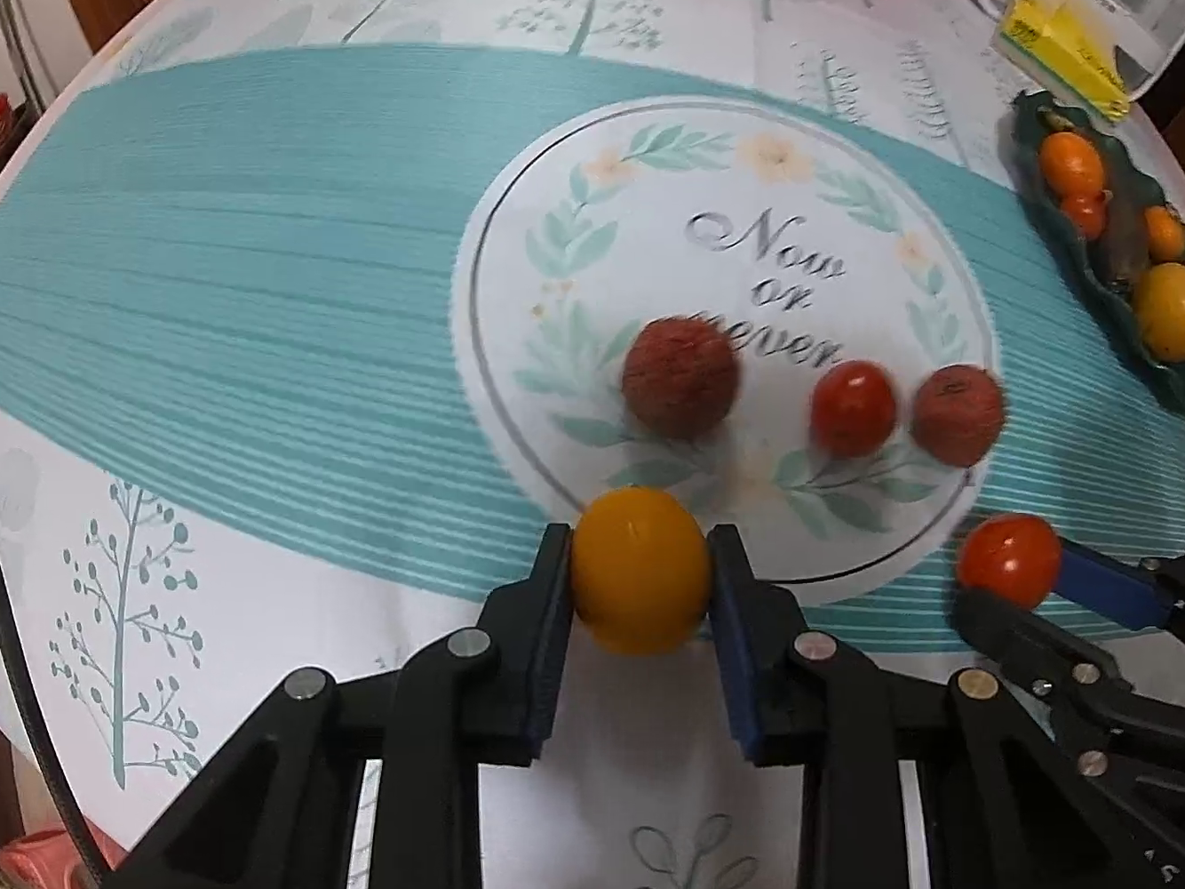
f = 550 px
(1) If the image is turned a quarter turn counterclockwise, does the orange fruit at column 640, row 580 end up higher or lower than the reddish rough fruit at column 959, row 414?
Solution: lower
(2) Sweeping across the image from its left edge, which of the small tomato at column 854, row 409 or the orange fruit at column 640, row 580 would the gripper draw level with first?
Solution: the orange fruit
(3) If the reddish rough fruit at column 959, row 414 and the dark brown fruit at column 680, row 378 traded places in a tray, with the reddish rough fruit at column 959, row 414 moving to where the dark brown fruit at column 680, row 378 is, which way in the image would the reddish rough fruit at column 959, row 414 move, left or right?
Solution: left
